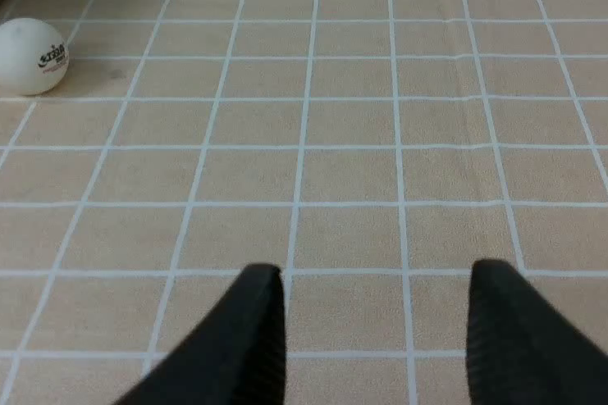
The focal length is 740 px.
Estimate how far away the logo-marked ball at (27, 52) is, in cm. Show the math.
True size ≈ 3.9 cm
Endpoints: (27, 18), (27, 94)
Size in pixels = 94 − 18 = 76 px
Distance = focal length × true size / size in pixels = 740 × 3.9 / 76 = 38.0 cm
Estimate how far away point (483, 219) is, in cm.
32.1
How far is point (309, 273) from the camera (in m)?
0.297
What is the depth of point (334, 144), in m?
0.360
